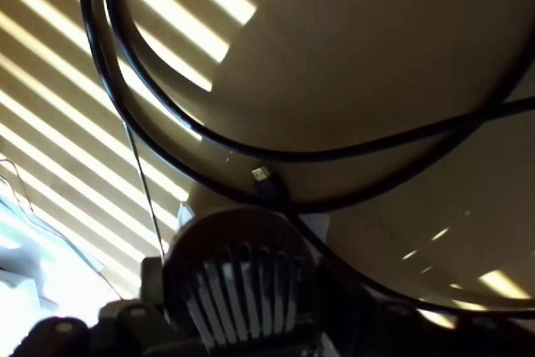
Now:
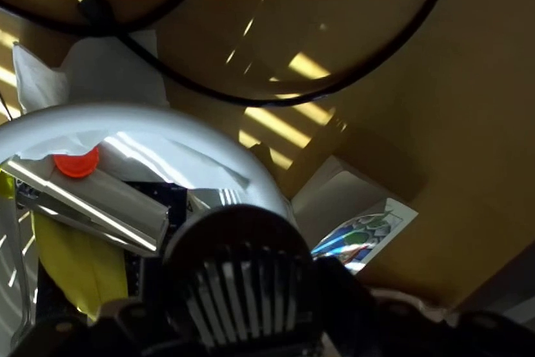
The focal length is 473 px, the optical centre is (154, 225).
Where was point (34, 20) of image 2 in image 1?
[206, 184]
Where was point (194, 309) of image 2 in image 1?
moved
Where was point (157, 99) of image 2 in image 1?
hidden
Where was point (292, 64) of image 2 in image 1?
[483, 278]
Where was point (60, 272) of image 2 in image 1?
out of view
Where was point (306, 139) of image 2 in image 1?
hidden
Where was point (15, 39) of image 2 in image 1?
[186, 194]
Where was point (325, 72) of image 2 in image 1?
[525, 295]
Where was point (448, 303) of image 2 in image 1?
out of view
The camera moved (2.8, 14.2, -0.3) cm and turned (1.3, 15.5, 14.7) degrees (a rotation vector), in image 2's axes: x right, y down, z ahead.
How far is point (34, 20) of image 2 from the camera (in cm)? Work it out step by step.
Same point in image 1: (206, 184)
Lens distortion: small
Corrected for the turn = (206, 184) rotated by (-1.3, -15.5, -14.7) degrees = (68, 199)
Parallax in y = 199 − 20 = 179 px
Pixels from centre = 199 − 225 = -26 px
Depth = (focal length × move down − pixels from centre × move ahead) ÷ parallax = (473 × 14.2 − (-26) × (-0.3)) ÷ 179 = (6716.6 − 7.8) ÷ 179 = 6708.8 ÷ 179 = 37.5 cm
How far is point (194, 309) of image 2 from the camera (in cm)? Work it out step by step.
Same point in image 1: it moved, so can't triangulate
Depth by eye ≈ 14.8 cm
